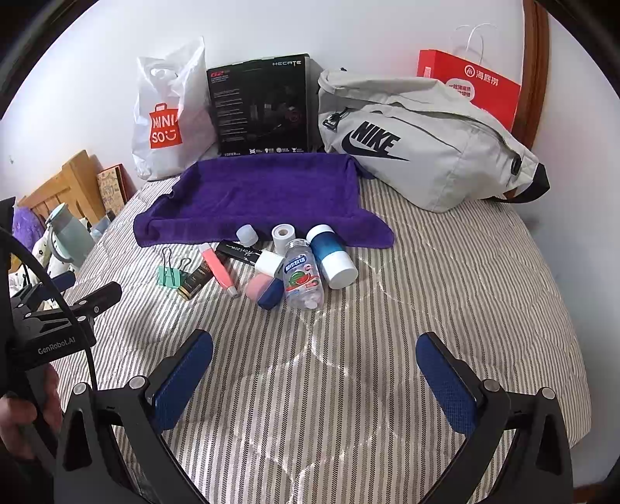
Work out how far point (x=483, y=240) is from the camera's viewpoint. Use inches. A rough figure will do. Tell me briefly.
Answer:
Point (x=483, y=240) is at a depth of 12 inches.
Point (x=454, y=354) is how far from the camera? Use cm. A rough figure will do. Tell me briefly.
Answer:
Point (x=454, y=354) has a depth from the camera of 21 centimetres.
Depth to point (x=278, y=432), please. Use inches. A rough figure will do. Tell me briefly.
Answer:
Along the camera's viewing axis, point (x=278, y=432) is 7 inches out.
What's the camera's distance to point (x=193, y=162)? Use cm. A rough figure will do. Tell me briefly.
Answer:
Looking through the camera, point (x=193, y=162) is about 47 centimetres away.
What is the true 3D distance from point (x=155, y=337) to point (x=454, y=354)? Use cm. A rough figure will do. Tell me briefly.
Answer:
Point (x=155, y=337) and point (x=454, y=354) sit about 33 centimetres from each other.
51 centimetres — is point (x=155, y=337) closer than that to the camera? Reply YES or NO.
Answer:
YES.
